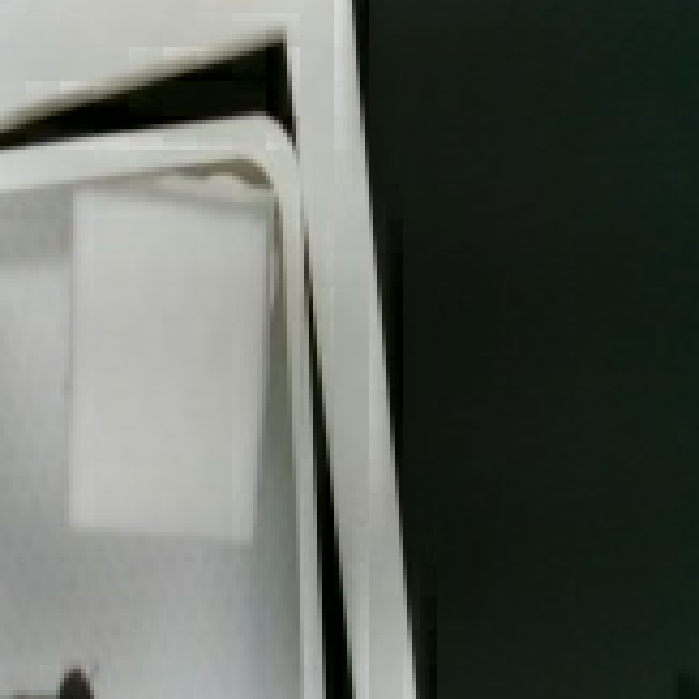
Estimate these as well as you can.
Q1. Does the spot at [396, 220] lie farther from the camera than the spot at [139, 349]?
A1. Yes.

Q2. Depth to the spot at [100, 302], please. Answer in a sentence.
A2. In this image, the depth of the spot at [100, 302] is roughly 10.5 cm.

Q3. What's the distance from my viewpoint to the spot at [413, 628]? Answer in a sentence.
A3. The distance from the camera to the spot at [413, 628] is 25.0 cm.

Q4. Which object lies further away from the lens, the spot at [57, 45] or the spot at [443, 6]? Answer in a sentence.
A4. When the spot at [57, 45] and the spot at [443, 6] are compared by camera distance, the farther is the spot at [443, 6].

